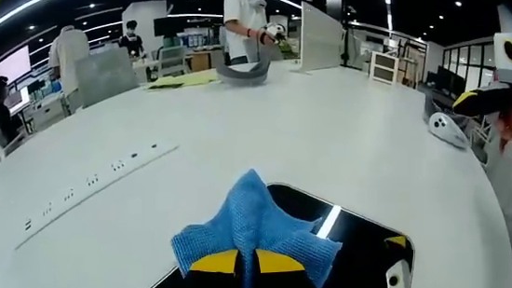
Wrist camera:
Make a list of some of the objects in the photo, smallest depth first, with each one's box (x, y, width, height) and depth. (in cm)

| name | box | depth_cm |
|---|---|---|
| gray curved object | [216, 59, 54, 27] | 54.3 |
| yellow paper | [150, 69, 68, 20] | 71.6 |
| office chair | [157, 46, 31, 31] | 246.7 |
| computer monitor | [154, 17, 33, 20] | 290.0 |

